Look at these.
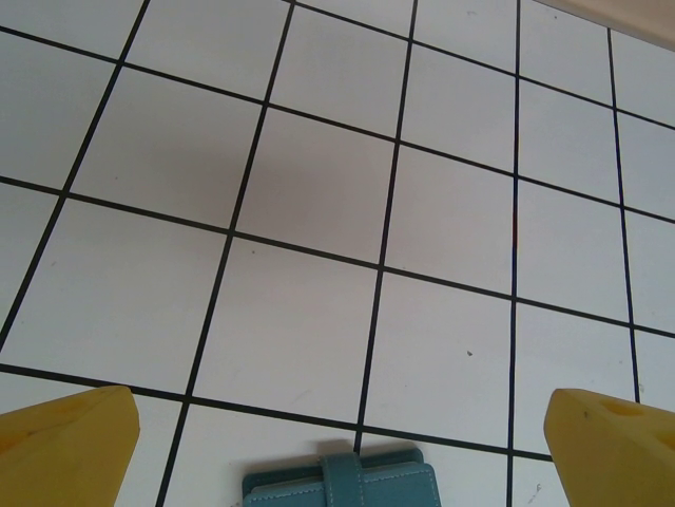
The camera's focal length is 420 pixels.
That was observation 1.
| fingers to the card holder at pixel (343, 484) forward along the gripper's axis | 72mm |
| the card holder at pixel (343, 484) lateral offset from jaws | right 2mm |
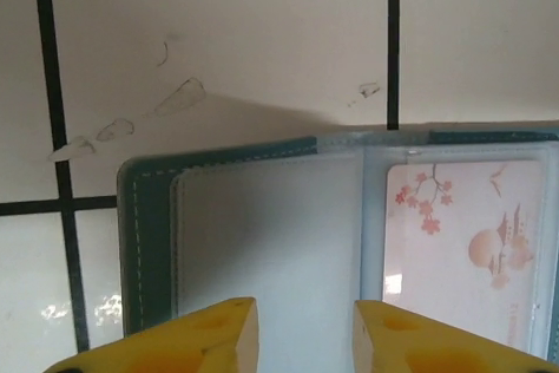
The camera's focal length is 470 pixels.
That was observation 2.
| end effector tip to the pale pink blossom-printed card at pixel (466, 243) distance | 78mm |
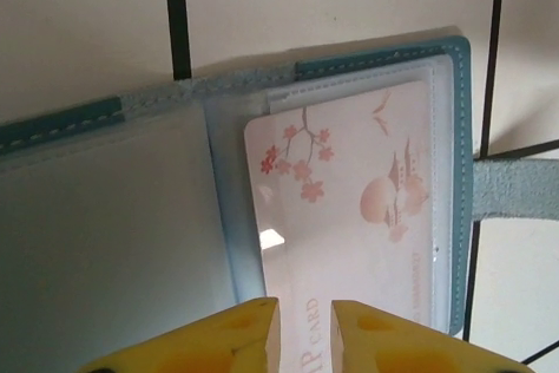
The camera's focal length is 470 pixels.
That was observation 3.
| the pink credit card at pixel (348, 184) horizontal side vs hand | right |
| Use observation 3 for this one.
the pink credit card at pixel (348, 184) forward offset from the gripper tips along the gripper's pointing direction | 40mm |
